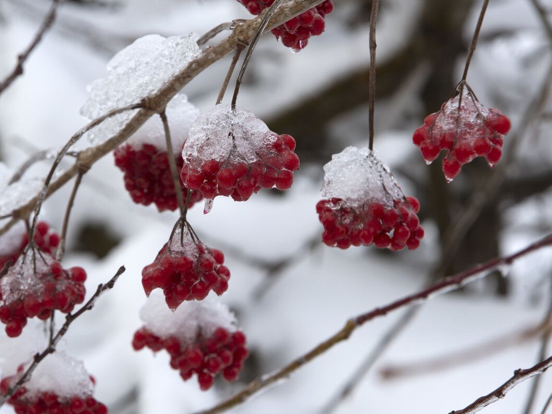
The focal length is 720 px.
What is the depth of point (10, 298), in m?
0.390
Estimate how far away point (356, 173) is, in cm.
37.5
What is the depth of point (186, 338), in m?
0.450
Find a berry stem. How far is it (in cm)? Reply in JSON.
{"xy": [173, 166], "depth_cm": 40.1}
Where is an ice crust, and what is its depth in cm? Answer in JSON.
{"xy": [138, 79], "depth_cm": 41.5}
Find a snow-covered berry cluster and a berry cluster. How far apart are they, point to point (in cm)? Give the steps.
Snow-covered berry cluster: at (235, 155), depth ~ 33.4 cm
Berry cluster: at (200, 354), depth ~ 44.0 cm
Gap across the image ~ 11.6 cm
Depth gap = 44.0 - 33.4 = 10.6 cm
Distance = sqrt(gap across the image**2 + depth gap**2) = sqrt(11.6**2 + 10.6**2) = 15.7 cm
